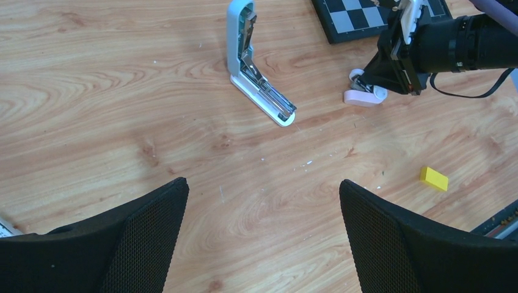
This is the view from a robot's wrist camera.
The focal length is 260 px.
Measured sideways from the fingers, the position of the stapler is two centimetres to the left.
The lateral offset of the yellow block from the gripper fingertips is twenty-eight centimetres to the right.
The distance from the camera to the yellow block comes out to forty-four centimetres.
